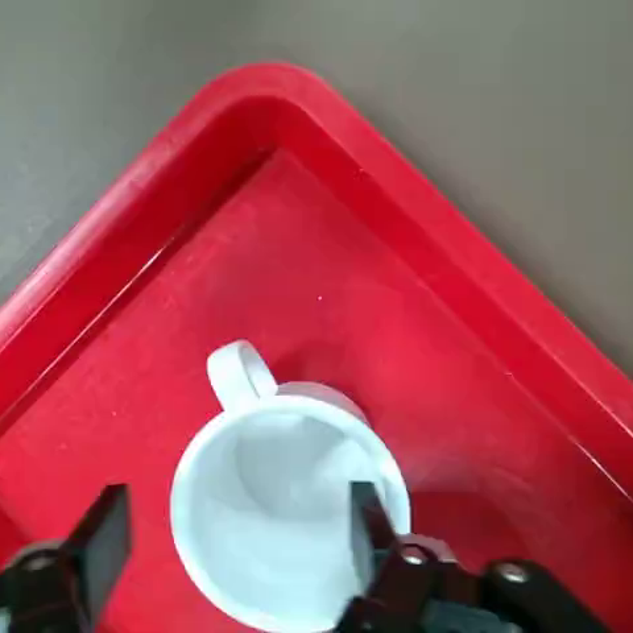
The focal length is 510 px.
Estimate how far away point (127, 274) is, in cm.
23.1
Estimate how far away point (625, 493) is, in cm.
21.1
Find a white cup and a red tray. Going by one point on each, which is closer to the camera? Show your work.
White cup: at (289, 507), depth: about 20.0 cm
Red tray: at (86, 343), depth: about 24.0 cm
Comparison: 20.0 < 24.0
Closer to the camera: white cup
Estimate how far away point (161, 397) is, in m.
0.24
